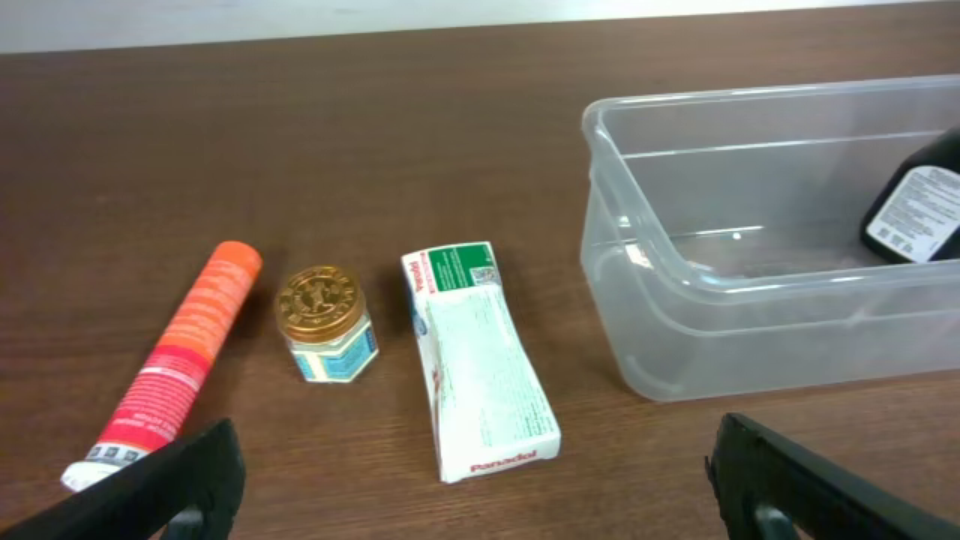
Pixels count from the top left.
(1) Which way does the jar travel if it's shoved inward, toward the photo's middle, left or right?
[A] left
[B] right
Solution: B
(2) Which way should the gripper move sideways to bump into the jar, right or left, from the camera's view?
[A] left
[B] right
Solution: A
